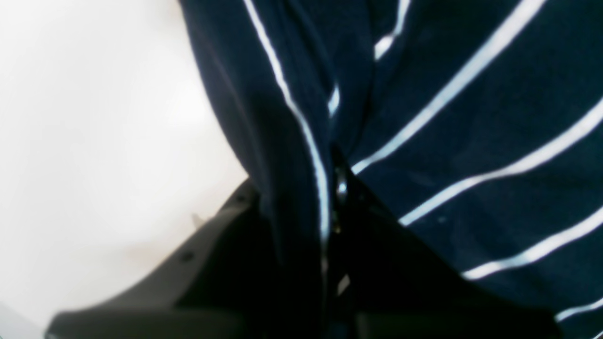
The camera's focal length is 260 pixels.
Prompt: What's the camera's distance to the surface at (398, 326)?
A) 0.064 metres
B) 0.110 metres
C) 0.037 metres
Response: C) 0.037 metres

